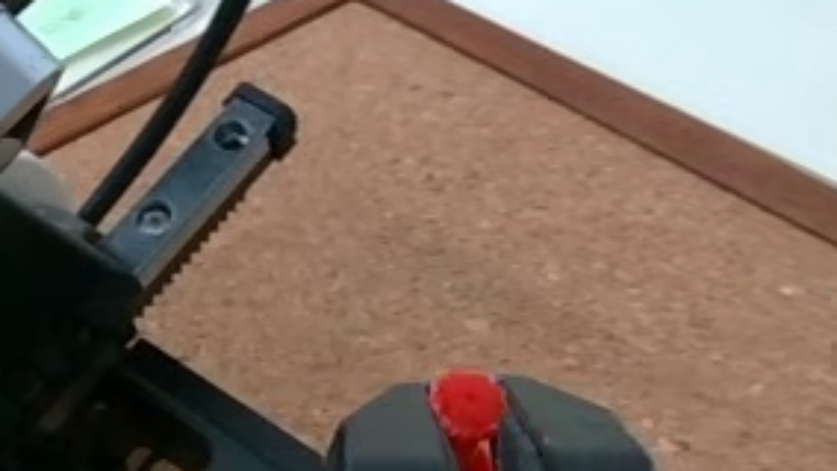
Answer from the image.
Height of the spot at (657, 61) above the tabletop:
0.0 cm
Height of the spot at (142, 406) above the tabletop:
7.2 cm
